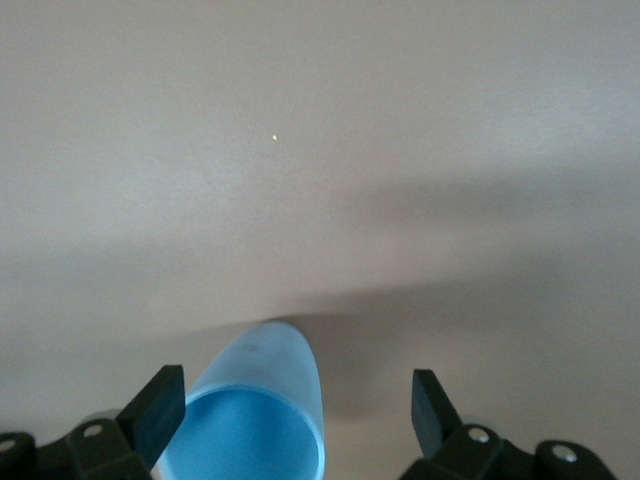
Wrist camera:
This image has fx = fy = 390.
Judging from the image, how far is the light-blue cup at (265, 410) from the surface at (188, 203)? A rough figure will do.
153 millimetres

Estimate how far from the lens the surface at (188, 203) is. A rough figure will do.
273 millimetres

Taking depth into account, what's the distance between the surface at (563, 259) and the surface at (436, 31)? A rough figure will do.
177 millimetres

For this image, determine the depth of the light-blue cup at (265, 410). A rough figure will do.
262 millimetres

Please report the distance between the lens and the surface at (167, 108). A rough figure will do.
265 millimetres

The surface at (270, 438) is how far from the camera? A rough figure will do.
237 millimetres

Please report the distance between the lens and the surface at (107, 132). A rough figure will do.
269 millimetres

